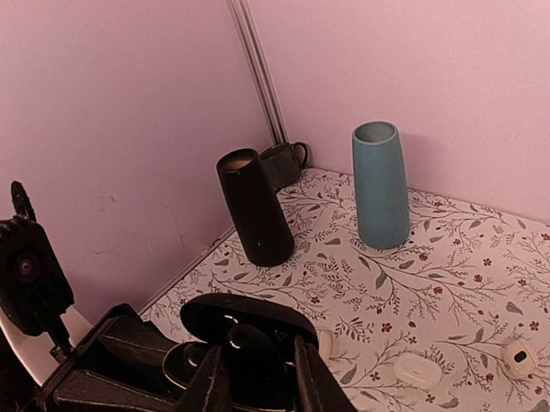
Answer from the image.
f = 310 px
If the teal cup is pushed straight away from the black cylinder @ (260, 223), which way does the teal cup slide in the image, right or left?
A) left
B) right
B
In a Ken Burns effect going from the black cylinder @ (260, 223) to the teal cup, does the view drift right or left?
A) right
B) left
A
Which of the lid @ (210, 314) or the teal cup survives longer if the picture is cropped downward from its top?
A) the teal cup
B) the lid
B
